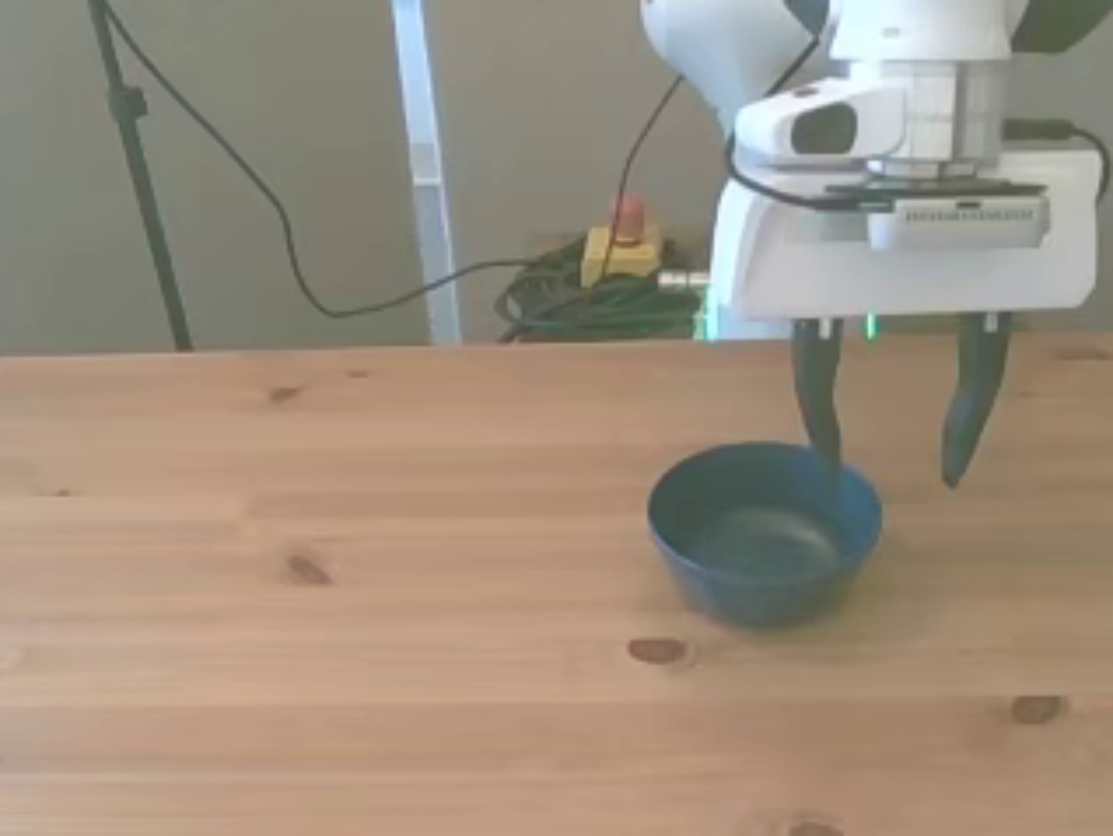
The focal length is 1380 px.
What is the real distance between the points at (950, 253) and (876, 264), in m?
0.038
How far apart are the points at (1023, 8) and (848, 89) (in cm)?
13.1
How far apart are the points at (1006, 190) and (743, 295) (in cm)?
14.2
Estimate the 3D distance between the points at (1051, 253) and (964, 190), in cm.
6.3
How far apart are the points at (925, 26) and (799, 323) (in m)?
0.155
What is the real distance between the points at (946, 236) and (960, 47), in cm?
9.5
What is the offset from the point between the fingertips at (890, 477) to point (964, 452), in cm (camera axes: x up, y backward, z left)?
1.3, 1.0, -3.7
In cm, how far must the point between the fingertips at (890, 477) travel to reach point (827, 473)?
4.1
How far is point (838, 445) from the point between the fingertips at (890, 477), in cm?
4.3
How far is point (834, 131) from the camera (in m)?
0.649
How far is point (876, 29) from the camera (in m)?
0.645
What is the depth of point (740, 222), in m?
0.665
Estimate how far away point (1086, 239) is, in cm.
70.0
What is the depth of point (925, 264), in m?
0.691
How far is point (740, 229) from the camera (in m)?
0.666
